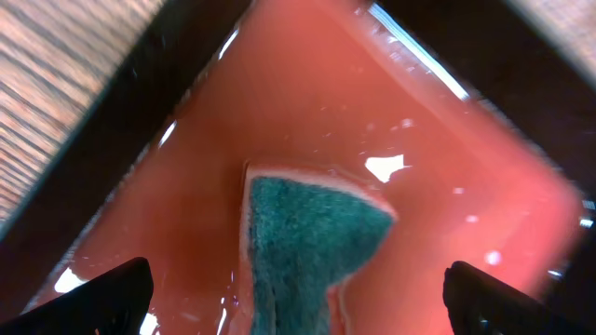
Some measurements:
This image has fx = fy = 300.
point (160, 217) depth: 0.113 m
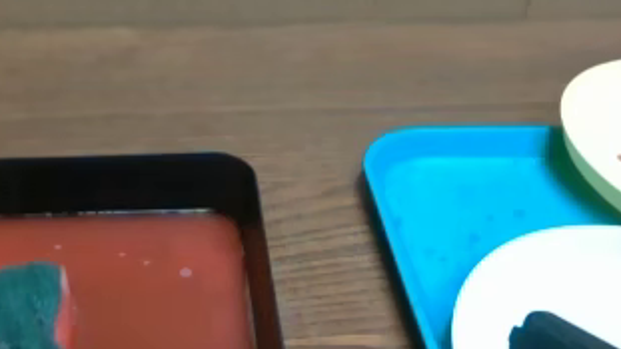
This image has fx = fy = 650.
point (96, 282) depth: 0.322 m
